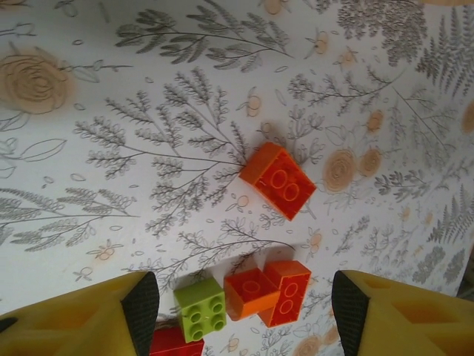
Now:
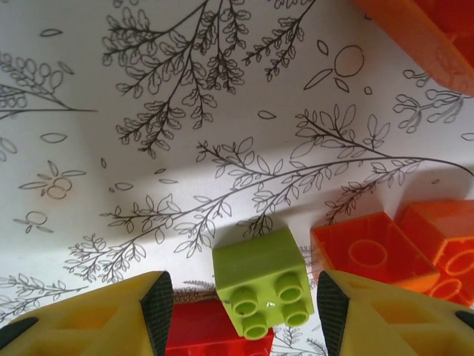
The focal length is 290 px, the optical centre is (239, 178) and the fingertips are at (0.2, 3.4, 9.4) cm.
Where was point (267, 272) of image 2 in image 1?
[206, 297]
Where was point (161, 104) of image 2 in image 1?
[168, 215]
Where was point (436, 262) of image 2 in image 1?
[280, 288]
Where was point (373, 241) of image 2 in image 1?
[253, 281]
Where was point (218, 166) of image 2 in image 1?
[186, 243]
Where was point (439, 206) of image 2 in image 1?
[281, 264]
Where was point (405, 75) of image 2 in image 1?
[263, 206]
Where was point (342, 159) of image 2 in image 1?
[239, 241]
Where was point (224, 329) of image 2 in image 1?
[176, 341]
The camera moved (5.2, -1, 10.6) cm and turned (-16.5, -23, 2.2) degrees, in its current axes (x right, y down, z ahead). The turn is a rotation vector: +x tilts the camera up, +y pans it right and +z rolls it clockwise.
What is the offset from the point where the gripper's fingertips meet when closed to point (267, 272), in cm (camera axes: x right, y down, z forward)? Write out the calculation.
Match in image 1: (206, 297)
Lens distortion: small
With the camera's turn undone = (206, 297) rotated by (16.5, 23, -2.2) degrees = (327, 208)
Disparity in y = 208 − 272 = -64 px
Pixels from centre = 208 − 178 = 30 px
Depth = (focal length × move down − pixels from centre × move ahead) ÷ disparity = (290 × (-1) − 30 × 10.6) ÷ (-64) = (-290 − 318) ÷ (-64) = -608 ÷ (-64) = 9.5 cm
Right of the camera = (x − centre x) × depth ÷ focal length = (267 − 239) × 9.5 ÷ 290 = 0.9 cm
Down from the camera = (y − centre y) × depth ÷ focal length = (272 − 178) × 9.5 ÷ 290 = 3.1 cm
Offset = (right, down, depth) − fingertips = (0.9, 3.1, 9.5) − (0.2, 3.4, 9.4) = (0.7, -0.3, 0.1) cm
Between the fingers? yes
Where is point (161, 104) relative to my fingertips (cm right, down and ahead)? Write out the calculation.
Match in image 1: (168, 215)
Lens distortion: small
With the camera's turn undone = (168, 215) rotated by (16.5, 23, -2.2) degrees = (287, 130)
Disparity in x = 287 − 161 = 126 px
Pixels from centre = 287 − 239 = 48 px
Depth = (focal length × move right − pixels from centre × move ahead) ÷ disparity = (290 × 5.2 − 48 × 10.6) ÷ 126 = (1508 − 508.8) ÷ 126 = 999.2 ÷ 126 = 7.9 cm
Right of the camera = (x − centre x) × depth ÷ focal length = (161 − 239) × 7.9 ÷ 290 = -2.1 cm
Down from the camera = (y − centre y) × depth ÷ focal length = (104 − 178) × 7.9 ÷ 290 = -2.0 cm
Offset = (right, down, depth) − fingertips = (-2.1, -2.0, 7.9) − (0.2, 3.4, 9.4) = (-2.3, -5.4, -1.5) cm
Between the fingers? no
